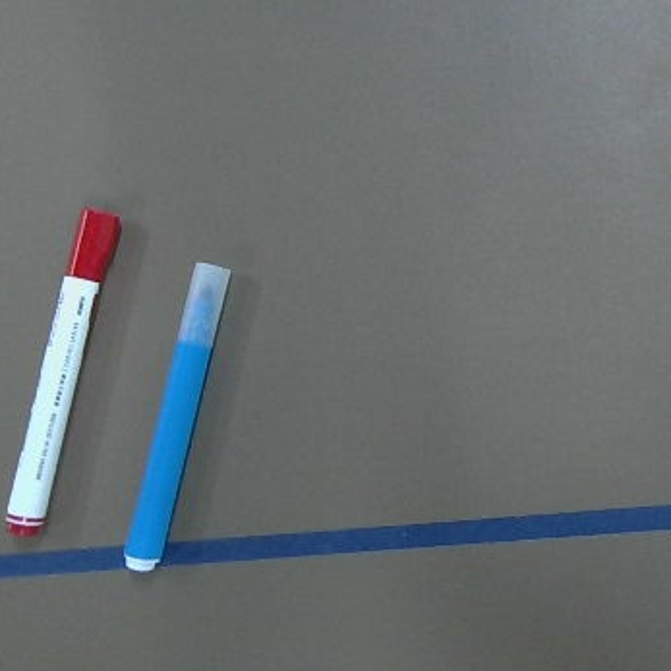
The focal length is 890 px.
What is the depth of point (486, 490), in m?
0.375
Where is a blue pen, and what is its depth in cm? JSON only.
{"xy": [176, 414], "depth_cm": 38.0}
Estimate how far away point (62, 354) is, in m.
0.386
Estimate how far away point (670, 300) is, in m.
0.374
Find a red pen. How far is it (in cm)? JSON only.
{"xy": [60, 374], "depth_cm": 38.5}
